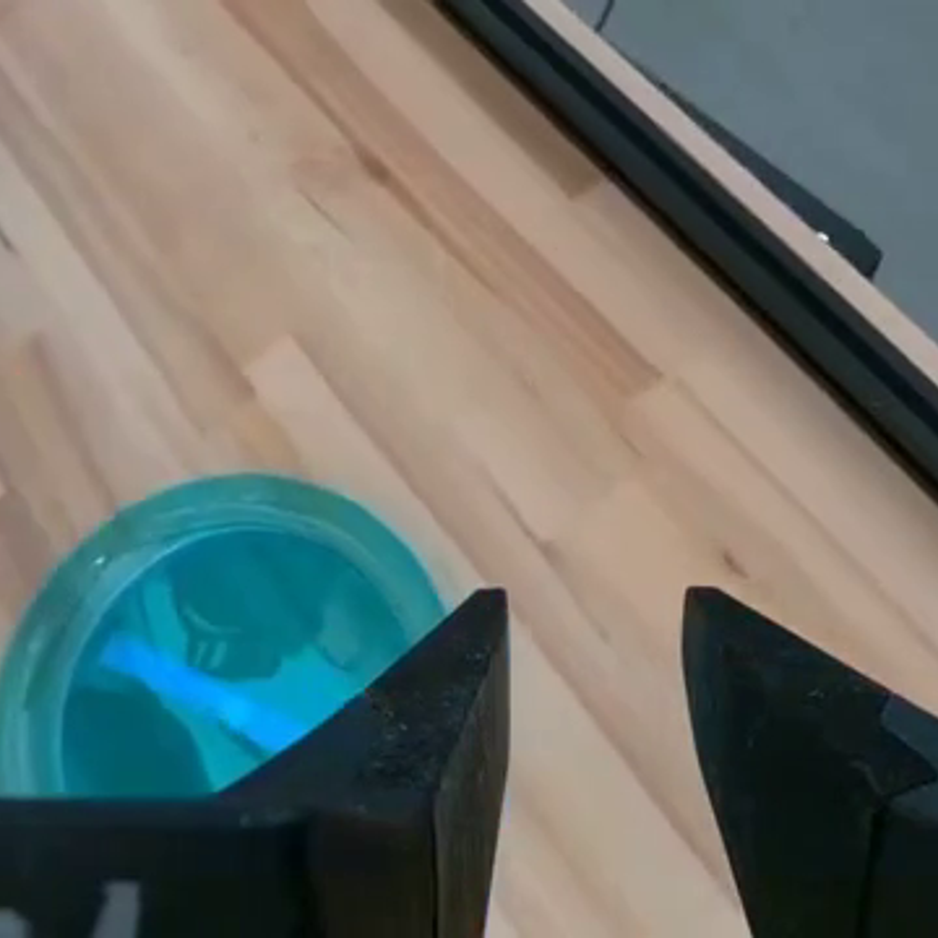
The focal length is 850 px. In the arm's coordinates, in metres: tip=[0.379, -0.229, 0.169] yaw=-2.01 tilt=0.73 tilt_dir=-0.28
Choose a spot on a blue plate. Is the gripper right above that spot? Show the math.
Blue plate: pixel (246, 597)
Spot straight below the gripper: (633, 719)
Error right in the picture ≈ -0.130 m
Error up in the picture ≈ 0.039 m
Picture right, in the arm's axes = (cos(yaw), sin(yaw)) = (cos(-2.01), sin(-2.01)) = (-0.425, -0.905)
Picture up, in the arm's axes = (-sin(yaw), cos(yaw)) = (0.905, -0.425)
Move = error right × picture right + error up × picture up = -0.130 × (-0.425, -0.905) + 0.039 × (0.905, -0.425) = (0.091, 0.101) m
New position = tip + move = (0.379, -0.229) + (0.091, 0.101) = (0.470, -0.128) m
Distance to move = √(0.091² + 0.101²) = 0.136 m
Lined up (within 0.02 m)? 0.136 ≥ 0.02, so no
